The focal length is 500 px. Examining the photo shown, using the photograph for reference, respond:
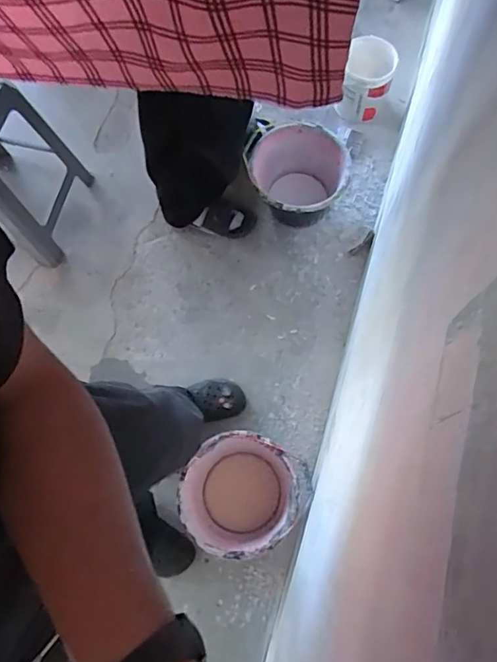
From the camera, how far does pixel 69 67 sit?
684mm

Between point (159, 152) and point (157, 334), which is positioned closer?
point (159, 152)

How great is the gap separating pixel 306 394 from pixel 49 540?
1.154m

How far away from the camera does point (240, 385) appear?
58.14 inches

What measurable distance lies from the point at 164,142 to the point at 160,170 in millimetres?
197

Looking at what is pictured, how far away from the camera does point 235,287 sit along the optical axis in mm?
1586

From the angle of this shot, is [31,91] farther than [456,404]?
Yes

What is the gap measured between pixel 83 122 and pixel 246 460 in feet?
4.166

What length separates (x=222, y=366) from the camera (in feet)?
4.940

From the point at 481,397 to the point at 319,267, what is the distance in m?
1.299

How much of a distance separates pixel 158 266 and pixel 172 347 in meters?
0.274

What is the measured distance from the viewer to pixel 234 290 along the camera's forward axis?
1.584m

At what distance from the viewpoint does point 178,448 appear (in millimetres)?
812

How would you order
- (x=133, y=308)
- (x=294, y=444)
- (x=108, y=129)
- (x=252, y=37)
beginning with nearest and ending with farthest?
(x=252, y=37) < (x=294, y=444) < (x=133, y=308) < (x=108, y=129)

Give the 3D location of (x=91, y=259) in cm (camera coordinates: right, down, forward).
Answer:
(-50.4, -22.8, 162.6)

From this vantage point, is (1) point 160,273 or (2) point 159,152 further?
(1) point 160,273

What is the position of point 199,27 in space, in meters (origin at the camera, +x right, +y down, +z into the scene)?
(-0.055, -0.339, 0.558)

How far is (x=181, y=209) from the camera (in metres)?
1.535

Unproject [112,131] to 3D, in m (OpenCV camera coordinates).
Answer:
(-0.475, -0.697, 1.765)

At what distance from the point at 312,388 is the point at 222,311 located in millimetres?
373

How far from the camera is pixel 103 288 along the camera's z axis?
159.8cm

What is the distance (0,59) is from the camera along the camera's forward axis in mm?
697

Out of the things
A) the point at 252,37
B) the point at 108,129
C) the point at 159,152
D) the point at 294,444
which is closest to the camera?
the point at 252,37
